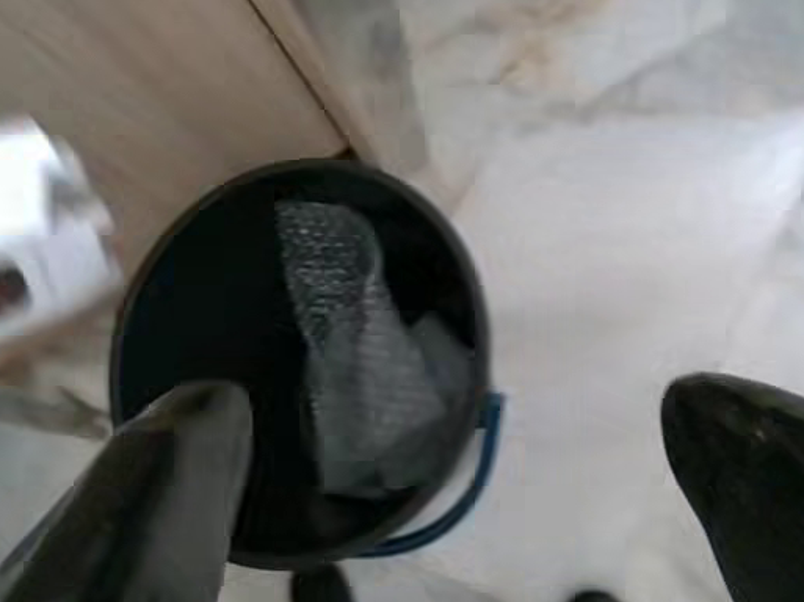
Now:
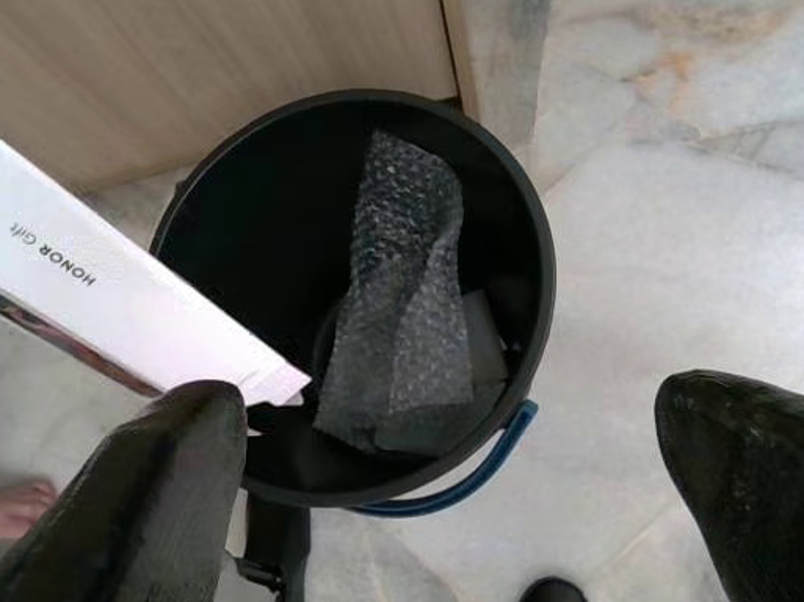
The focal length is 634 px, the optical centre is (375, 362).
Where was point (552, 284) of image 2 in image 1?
[475, 281]
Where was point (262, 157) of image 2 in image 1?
[184, 261]
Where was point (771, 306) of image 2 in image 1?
[698, 232]
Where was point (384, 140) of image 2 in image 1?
[288, 207]
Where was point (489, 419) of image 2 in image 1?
[465, 423]
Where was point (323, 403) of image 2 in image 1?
[324, 466]
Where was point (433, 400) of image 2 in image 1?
[413, 425]
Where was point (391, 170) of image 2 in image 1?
[304, 231]
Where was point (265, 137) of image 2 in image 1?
[180, 242]
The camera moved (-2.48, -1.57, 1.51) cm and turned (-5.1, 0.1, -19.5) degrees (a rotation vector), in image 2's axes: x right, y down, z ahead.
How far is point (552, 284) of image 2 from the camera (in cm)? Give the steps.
In image 1: (475, 281)
Lens distortion: small
Without the rotation = (475, 281) rotated by (5.1, -0.1, 19.5) degrees = (506, 263)
Shift in x = 506 − 552 = -46 px
Pixels from centre = 506 − 375 = 131 px
Depth = (focal length × move right − pixels from centre × move ahead) / shift = (634 × (-2.48) − 131 × 1.51) / (-46) = (-1572.32 − 197.81) / (-46) = -1770.13 / (-46) = 38.5 cm
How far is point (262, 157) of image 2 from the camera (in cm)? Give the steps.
In image 1: (184, 261)
Lens distortion: small
Without the rotation = (184, 261) rotated by (5.1, -0.1, 19.5) degrees = (234, 143)
Shift in x = 234 − 262 = -28 px
Pixels from centre = 234 − 375 = -141 px
Depth = (focal length × move right − pixels from centre × move ahead) / shift = (634 × (-2.48) − (-141) × 1.51) / (-28) = (-1572.32 − (-212.91)) / (-28) = -1359.41 / (-28) = 48.6 cm
